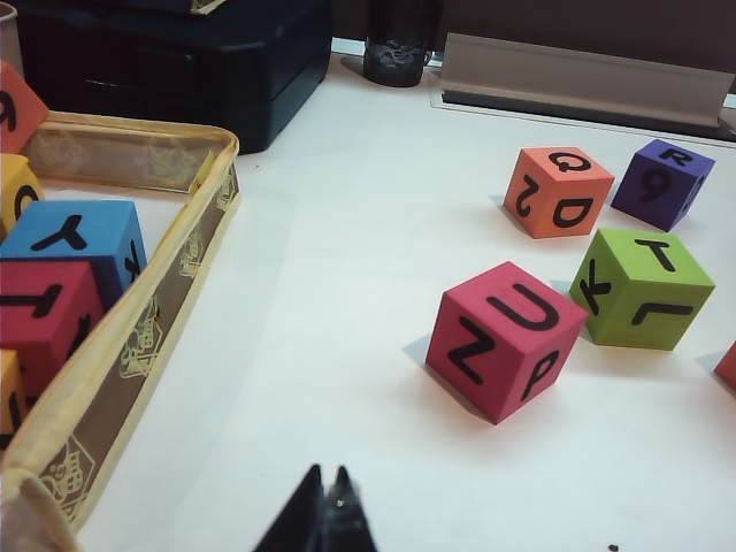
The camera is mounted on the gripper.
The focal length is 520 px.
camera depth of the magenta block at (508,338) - 230 millimetres
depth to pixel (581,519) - 221 millimetres
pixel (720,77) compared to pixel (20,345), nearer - Pixel (20,345)
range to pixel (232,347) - 273 millimetres
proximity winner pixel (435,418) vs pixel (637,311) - Pixel (435,418)
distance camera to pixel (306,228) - 368 millimetres
